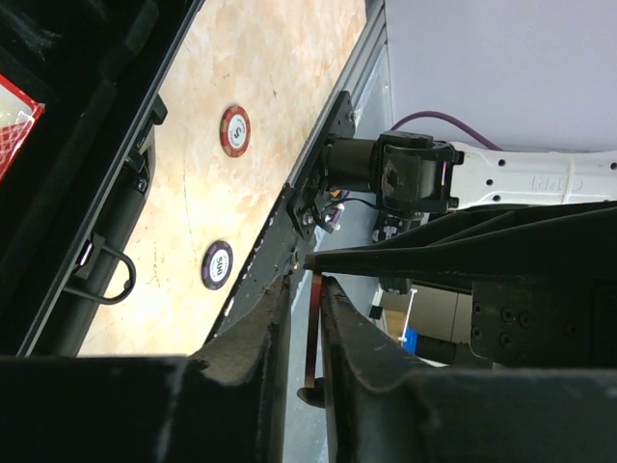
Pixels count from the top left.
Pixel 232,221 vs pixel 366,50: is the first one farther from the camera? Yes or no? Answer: no
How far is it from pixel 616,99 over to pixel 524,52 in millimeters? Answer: 161
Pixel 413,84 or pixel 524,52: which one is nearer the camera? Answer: pixel 524,52
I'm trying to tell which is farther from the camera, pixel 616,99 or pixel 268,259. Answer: pixel 616,99
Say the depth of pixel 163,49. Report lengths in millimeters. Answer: 181
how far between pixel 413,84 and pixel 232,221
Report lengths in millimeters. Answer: 532
